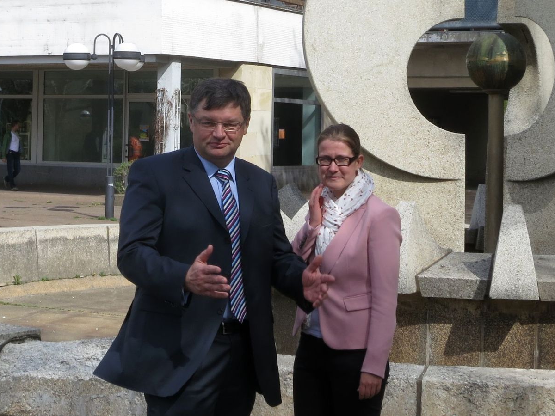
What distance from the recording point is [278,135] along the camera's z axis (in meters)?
24.2

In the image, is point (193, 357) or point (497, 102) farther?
point (497, 102)

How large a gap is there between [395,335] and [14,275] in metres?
4.36

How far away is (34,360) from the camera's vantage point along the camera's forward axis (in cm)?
412

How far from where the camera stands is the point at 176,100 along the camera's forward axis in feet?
66.6

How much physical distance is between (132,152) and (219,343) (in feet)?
66.9

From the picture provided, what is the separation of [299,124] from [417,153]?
18766 mm

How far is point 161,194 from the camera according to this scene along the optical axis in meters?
2.85

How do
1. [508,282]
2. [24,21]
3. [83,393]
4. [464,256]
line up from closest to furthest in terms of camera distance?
[83,393], [508,282], [464,256], [24,21]

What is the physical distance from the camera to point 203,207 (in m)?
2.88

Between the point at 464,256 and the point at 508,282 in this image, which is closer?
the point at 508,282

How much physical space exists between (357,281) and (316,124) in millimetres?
23228

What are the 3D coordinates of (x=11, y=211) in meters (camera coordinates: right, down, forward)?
(-5.10, 0.06, 16.45)

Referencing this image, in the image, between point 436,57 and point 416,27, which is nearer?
point 416,27

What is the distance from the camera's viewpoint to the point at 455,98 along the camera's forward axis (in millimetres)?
31044

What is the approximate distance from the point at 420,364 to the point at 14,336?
237 centimetres

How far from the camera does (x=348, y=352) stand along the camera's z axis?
10.5ft

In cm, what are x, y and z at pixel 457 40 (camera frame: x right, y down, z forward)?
(454, -422, 2201)

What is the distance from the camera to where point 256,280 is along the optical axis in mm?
2968

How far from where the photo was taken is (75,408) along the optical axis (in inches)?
157

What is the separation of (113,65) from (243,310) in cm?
1521

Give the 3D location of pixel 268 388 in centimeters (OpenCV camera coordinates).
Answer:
(-3, 62, 296)

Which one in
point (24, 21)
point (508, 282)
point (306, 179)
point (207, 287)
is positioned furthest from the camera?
point (306, 179)
